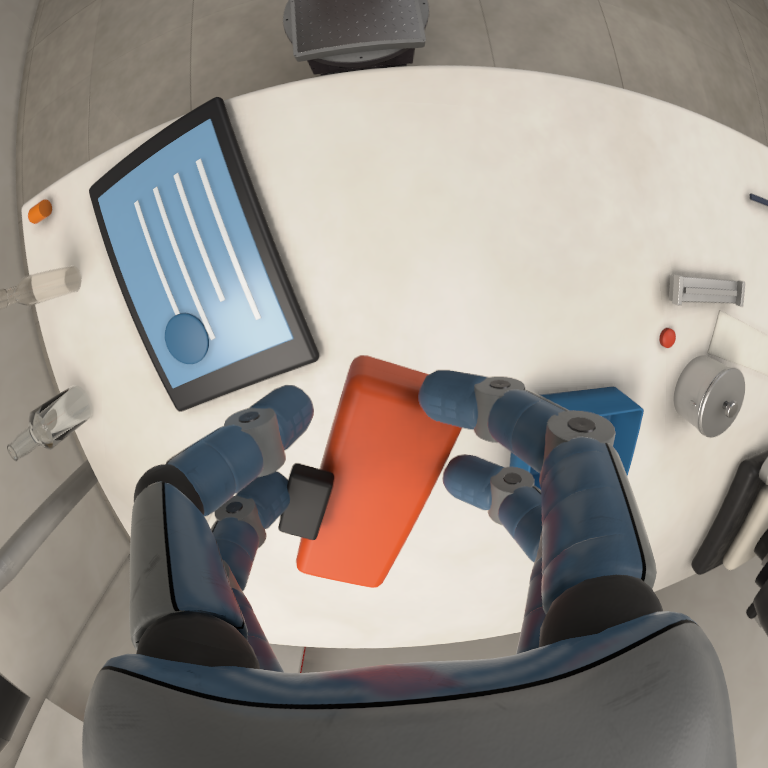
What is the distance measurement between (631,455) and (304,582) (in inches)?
31.61

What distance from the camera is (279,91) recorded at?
0.411 metres

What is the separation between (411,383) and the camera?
14.2 centimetres

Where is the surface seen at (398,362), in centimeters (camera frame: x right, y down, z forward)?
(2.4, -3.5, 58.2)

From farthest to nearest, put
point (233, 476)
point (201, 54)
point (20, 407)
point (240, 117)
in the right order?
point (20, 407) → point (201, 54) → point (240, 117) → point (233, 476)

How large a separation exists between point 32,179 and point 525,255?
2.327 m

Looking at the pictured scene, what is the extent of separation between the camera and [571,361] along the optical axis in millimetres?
576

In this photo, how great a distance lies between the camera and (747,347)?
0.544 m

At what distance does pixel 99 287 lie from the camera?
52.6 cm

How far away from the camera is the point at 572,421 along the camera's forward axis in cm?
7.9

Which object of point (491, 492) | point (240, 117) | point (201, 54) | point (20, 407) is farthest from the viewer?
point (20, 407)

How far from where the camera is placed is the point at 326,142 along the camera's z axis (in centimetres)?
44.8

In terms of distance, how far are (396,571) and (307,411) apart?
2.617ft

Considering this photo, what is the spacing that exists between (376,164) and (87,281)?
1.939 ft

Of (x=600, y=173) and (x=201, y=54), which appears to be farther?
(x=201, y=54)

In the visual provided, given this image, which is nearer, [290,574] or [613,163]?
[613,163]

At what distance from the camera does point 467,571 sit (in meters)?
0.784

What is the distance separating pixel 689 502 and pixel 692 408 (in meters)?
0.426

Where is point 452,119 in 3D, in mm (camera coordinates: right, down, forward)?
(103, -397, 431)

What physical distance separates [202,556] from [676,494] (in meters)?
1.084

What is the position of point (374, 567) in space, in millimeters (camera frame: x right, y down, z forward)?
(-5, 94, 168)

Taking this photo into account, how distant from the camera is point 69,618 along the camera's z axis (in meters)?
1.178

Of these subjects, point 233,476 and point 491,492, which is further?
point 491,492
